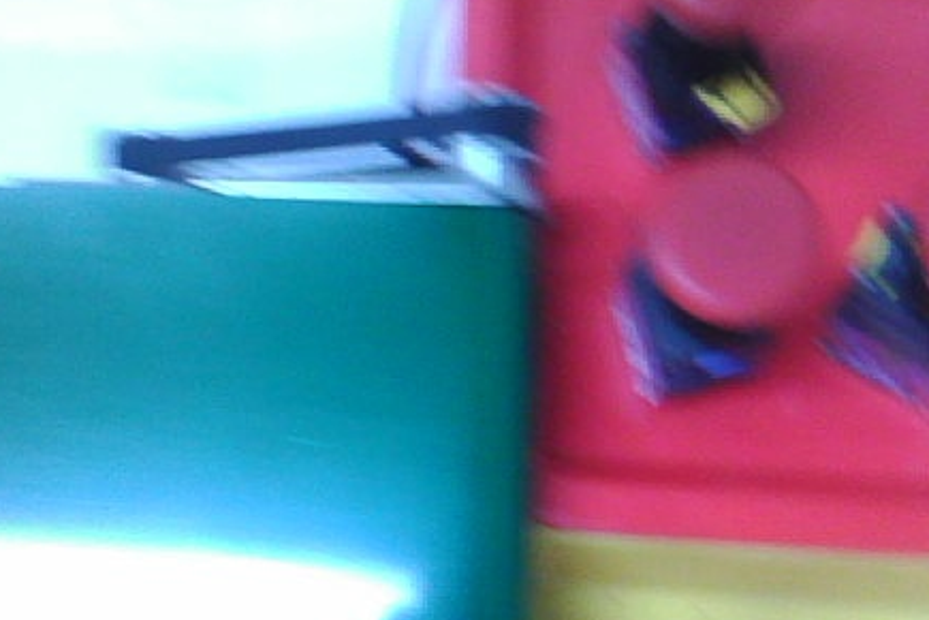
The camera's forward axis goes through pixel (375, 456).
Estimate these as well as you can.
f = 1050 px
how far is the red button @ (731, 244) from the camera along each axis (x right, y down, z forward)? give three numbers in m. (0.079, -0.047, 0.236)
